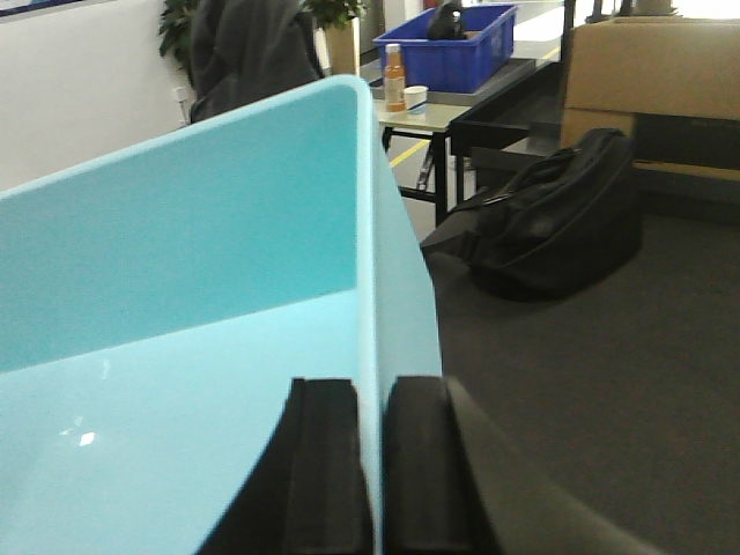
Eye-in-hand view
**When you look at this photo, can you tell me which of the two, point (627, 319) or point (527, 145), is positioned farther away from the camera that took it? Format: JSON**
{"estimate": "point (527, 145)"}

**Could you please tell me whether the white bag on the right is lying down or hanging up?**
Lying down, but the bag is black.

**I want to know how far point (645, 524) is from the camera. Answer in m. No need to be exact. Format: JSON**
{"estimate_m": 0.51}

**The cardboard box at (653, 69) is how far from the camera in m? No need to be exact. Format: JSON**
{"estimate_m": 0.94}

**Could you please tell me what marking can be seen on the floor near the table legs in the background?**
A yellow line

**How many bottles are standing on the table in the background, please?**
There is one bottle on the table.

